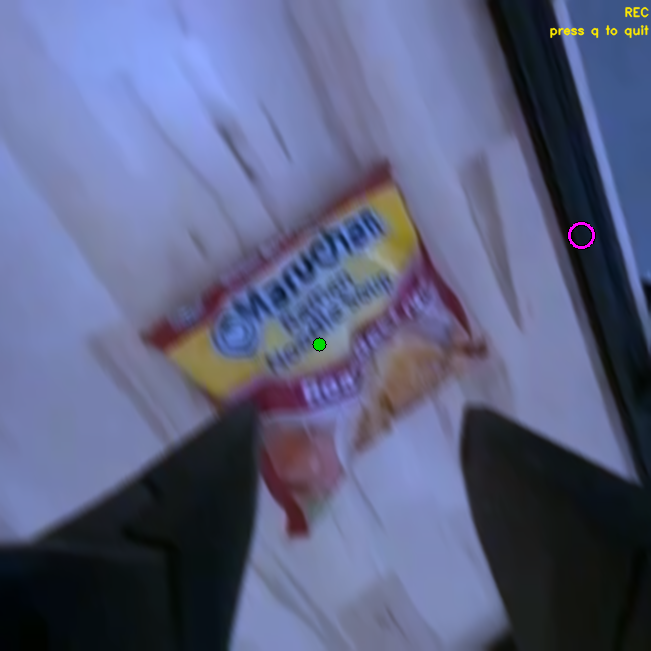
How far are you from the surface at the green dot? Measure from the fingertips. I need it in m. 0.14 m
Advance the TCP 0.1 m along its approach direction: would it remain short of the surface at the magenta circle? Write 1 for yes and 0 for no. 1
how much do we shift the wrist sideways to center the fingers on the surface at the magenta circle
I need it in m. Right: 0.15 m
